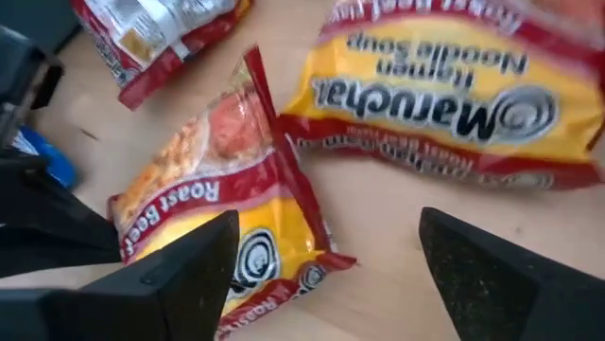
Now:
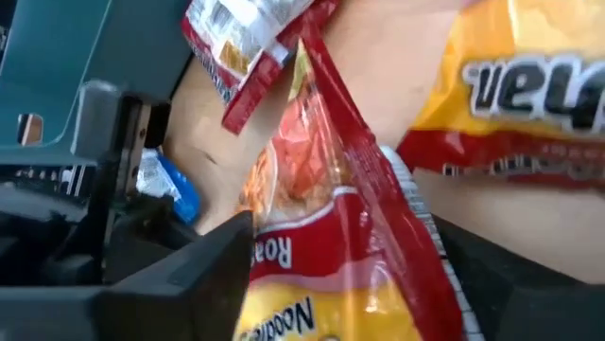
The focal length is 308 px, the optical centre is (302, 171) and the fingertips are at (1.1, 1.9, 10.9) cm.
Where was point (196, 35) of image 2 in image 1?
[90, 14]
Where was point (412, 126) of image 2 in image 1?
[281, 113]
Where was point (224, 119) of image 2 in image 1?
[120, 96]
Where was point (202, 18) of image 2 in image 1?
[101, 1]
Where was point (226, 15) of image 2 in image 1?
[132, 6]
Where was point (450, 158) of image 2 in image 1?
[301, 135]
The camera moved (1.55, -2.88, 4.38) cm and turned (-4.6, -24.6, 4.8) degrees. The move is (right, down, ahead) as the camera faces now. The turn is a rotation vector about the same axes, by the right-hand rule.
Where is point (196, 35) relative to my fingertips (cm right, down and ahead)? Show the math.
Same point in image 1: (90, 14)
Lens distortion: small
Without the rotation = (90, 14) rotated by (4.6, 24.6, -4.8) degrees = (233, 23)
Parallax in x = 233 - 196 = 37 px
Pixels from centre = 233 - 302 = -69 px
Depth = (focal length × move right - pixels from centre × move ahead) / parallax = (308 × 1.55 - (-69) × 4.38) / 37 = (477.4 - (-302.22)) / 37 = 779.62 / 37 = 21.1 cm
Right of the camera ≈ -7.4 cm
Down from the camera ≈ -9.4 cm
From the fingertips = (right, down, depth) - fingertips = (-7.4, -9.4, 21.1) - (1.1, 1.9, 10.9) = (-8.5, -11.3, 10.2) cm
Would the fingertips close on that exact spot? no
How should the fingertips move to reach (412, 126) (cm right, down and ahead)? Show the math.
Same point in image 1: (281, 113)
Lens distortion: small
Without the rotation = (281, 113) rotated by (4.6, 24.6, -4.8) degrees = (413, 78)
Parallax in y = 78 - 126 = -48 px
Pixels from centre = 78 - 171 = -93 px
Depth = (focal length × move down - pixels from centre × move ahead) / parallax = (308 × (-2.88) - (-93) × 4.38) / (-48) = (-887.04 - (-407.34)) / (-48) = -479.7 / (-48) = 10.0 cm
Right of the camera = (x - centre x) × depth / focal length = (412 - 302) × 10.0 / 308 = 3.6 cm
Down from the camera = (y - centre y) × depth / focal length = (126 - 171) × 10.0 / 308 = -1.5 cm
From the fingertips = (right, down, depth) - fingertips = (3.6, -1.5, 10.0) - (1.1, 1.9, 10.9) = (2.5, -3.4, -0.9) cm
Would the fingertips close on that exact spot? no
